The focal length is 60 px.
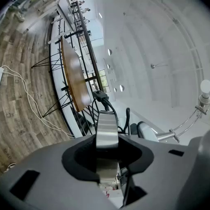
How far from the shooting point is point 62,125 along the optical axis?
3.548 feet

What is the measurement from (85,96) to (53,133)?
82.8 cm

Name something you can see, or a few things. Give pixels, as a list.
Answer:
- flat brushed-metal strip (107,127)
- black cable (105,103)

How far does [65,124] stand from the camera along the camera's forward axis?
1169 mm

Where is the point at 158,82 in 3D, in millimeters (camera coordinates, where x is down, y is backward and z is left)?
(-1080, -2289, -2574)

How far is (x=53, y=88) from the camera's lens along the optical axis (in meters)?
1.037

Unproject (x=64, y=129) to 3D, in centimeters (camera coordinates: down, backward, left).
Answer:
(49.6, -108.8, 83.3)

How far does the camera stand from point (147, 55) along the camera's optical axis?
2288 millimetres

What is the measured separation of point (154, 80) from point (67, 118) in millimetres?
3901

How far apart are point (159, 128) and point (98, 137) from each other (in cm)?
203.3

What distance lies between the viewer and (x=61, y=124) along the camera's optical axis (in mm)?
1072

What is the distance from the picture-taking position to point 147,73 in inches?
112.52

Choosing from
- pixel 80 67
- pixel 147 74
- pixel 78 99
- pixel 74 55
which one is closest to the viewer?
pixel 78 99

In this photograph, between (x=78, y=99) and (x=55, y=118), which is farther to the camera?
(x=55, y=118)

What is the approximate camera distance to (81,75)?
923 millimetres

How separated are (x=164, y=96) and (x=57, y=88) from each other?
3908 mm

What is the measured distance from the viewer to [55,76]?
104.6 cm

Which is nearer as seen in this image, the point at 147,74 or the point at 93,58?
the point at 93,58
